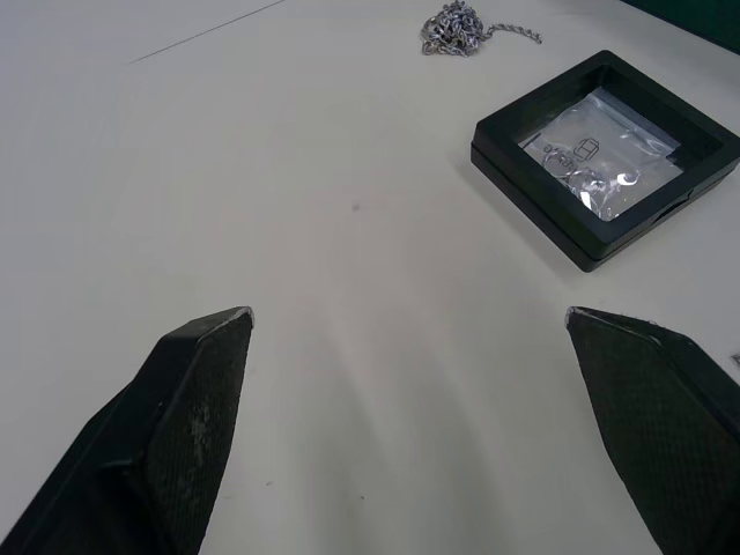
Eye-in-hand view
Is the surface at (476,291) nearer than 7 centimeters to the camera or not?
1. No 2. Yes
1
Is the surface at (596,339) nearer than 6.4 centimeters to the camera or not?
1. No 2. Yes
1
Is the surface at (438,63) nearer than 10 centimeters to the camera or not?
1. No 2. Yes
1
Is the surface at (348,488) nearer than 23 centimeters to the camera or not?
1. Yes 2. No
1
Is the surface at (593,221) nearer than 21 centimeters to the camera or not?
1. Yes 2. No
1
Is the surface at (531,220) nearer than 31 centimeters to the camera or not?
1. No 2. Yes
2
